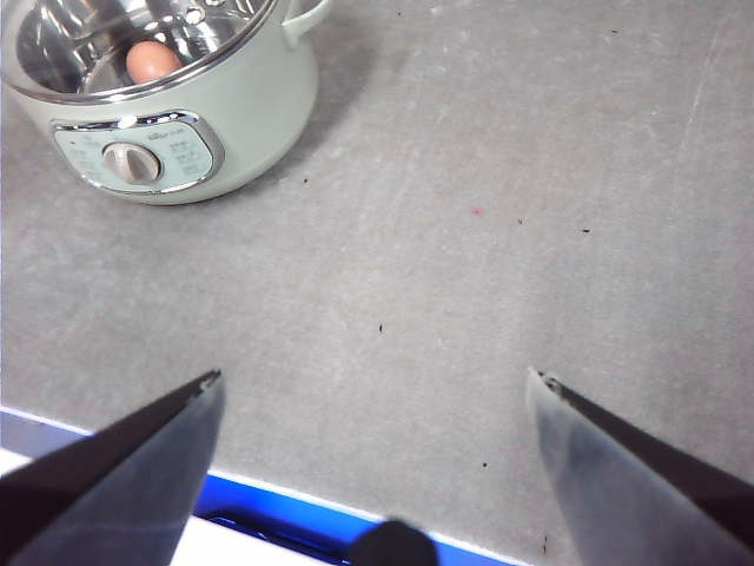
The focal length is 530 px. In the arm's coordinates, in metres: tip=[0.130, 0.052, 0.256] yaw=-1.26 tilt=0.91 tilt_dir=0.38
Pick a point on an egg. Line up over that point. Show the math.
Egg: at (153, 58)
Going straight down, the gripper lands at: (414, 515)
Error right in the image ~ -0.210 m
Error up in the image ~ 0.346 m
Image right, in the arm's axes = (cos(yaw), sin(yaw)) = (cos(-1.26), sin(-1.26)) = (0.306, -0.952)
Image up, in the arm's axes = (-sin(yaw), cos(yaw)) = (0.952, 0.306)
Move = error right * image right + error up * image up = -0.210 * (0.306, -0.952) + 0.346 * (0.952, 0.306) = (0.265, 0.306) m
New position = tip + move = (0.130, 0.052) + (0.265, 0.306) = (0.395, 0.358) m
Length of the move = sqrt(0.265**2 + 0.306**2) = 0.405 m
Lined up to begin with (within 0.02 m)? 0.405 >= 0.02, so no
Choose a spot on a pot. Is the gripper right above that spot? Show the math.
Pot: at (159, 106)
Going straight down, the gripper lands at: (414, 515)
Error right in the image ~ -0.166 m
Error up in the image ~ 0.243 m
Image right, in the arm's axes = (cos(yaw), sin(yaw)) = (cos(-1.26), sin(-1.26)) = (0.306, -0.952)
Image up, in the arm's axes = (-sin(yaw), cos(yaw)) = (0.952, 0.306)
Move = error right * image right + error up * image up = -0.166 * (0.306, -0.952) + 0.243 * (0.952, 0.306) = (0.181, 0.232) m
New position = tip + move = (0.130, 0.052) + (0.181, 0.232) = (0.311, 0.284) m
Length of the move = sqrt(0.181**2 + 0.232**2) = 0.294 m
Lined up (within 0.02 m)? 0.294 >= 0.02, so no
